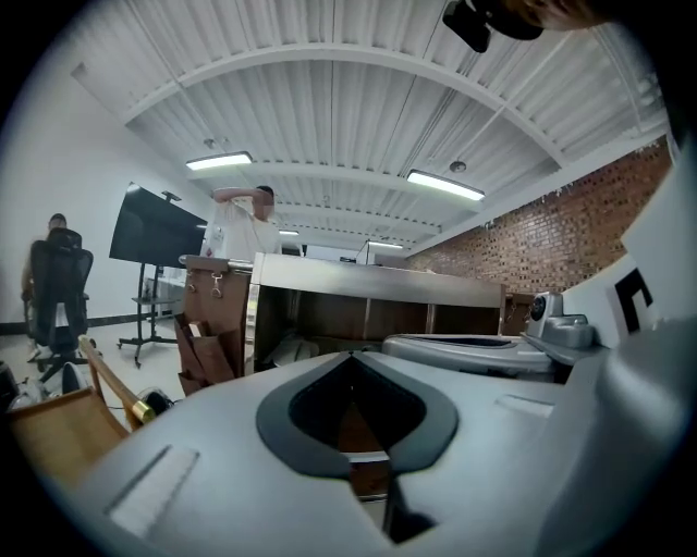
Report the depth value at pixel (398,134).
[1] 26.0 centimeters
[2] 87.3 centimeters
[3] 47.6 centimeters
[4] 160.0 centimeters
4
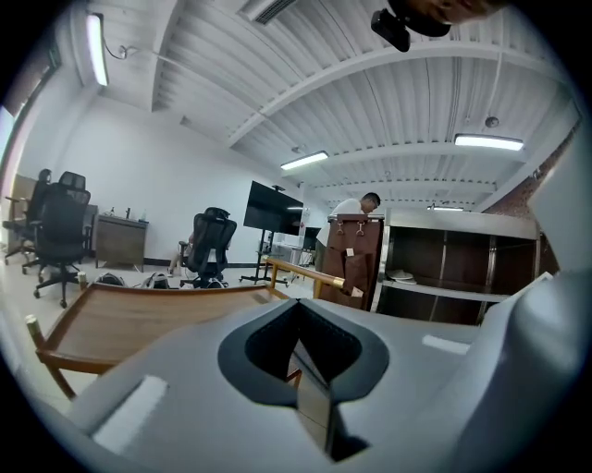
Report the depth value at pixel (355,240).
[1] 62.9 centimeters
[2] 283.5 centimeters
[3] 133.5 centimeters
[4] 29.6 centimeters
1
